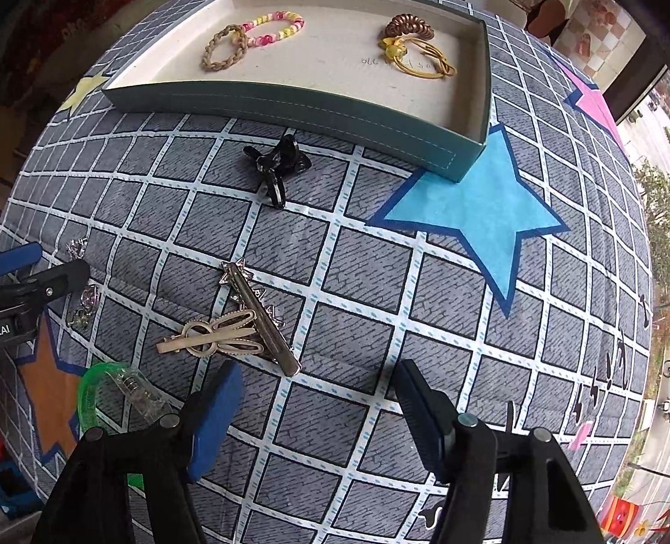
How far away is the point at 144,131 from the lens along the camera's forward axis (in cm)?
15.9

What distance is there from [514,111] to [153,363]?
304mm

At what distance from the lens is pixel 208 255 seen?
0.134 meters

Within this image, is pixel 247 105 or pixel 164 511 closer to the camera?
pixel 164 511

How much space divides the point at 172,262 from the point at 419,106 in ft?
0.580

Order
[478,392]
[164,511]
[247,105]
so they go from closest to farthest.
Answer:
1. [164,511]
2. [478,392]
3. [247,105]

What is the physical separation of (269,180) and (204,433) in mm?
112

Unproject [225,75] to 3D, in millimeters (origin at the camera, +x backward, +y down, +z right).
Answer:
(-166, -156, -81)

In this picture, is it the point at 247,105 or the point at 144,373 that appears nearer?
the point at 144,373

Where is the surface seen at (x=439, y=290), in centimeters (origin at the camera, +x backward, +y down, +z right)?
(-12.9, 0.8, 5.1)

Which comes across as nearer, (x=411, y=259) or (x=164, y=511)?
(x=164, y=511)

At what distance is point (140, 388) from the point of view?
0.352 feet

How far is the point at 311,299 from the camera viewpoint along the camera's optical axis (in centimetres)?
12.8

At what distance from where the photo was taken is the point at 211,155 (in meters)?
0.149

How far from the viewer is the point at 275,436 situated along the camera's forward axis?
11.3cm

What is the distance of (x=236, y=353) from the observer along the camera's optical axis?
0.121 meters

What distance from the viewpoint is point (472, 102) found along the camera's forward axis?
0.492ft

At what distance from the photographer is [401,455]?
11.0cm

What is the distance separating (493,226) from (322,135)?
110 millimetres

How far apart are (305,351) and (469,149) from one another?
0.405 feet

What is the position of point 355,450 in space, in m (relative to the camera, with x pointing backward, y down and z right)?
(-0.111, 0.083, 0.011)

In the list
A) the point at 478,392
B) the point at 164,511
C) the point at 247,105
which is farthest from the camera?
the point at 247,105

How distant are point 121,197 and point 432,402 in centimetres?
21.3
